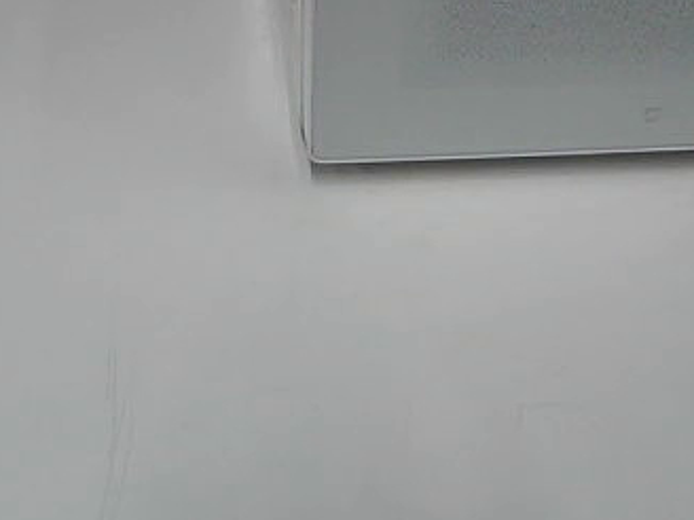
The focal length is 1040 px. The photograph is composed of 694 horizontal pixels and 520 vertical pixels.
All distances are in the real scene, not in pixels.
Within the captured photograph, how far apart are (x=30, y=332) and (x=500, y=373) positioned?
21.0 cm

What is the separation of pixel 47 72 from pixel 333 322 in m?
0.250

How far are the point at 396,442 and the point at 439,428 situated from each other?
0.019 m

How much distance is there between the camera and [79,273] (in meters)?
0.496

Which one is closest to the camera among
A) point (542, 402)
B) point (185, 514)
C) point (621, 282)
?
point (185, 514)

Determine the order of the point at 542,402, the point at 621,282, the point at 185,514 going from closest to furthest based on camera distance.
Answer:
the point at 185,514, the point at 542,402, the point at 621,282

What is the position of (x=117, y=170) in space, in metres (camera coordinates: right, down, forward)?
(-0.120, -0.047, 0.547)

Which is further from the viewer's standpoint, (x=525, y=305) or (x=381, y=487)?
(x=525, y=305)

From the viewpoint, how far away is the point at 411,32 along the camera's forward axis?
0.470 m

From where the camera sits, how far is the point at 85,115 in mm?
577

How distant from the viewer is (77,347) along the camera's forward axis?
46.4 centimetres

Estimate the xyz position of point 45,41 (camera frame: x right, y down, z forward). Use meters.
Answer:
(-0.178, -0.129, 0.626)

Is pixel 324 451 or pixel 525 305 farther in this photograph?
pixel 525 305

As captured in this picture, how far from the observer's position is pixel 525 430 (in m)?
0.434

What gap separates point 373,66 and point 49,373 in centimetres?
19.8

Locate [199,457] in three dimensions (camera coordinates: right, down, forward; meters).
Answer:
(-0.060, 0.081, 0.424)

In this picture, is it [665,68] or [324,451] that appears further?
[665,68]

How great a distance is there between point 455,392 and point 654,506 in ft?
0.304

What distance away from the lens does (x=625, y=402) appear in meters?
0.444

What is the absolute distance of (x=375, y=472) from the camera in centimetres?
42.0

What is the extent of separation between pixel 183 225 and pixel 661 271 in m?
0.233

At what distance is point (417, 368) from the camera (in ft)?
1.499

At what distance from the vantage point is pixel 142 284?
1.610 feet
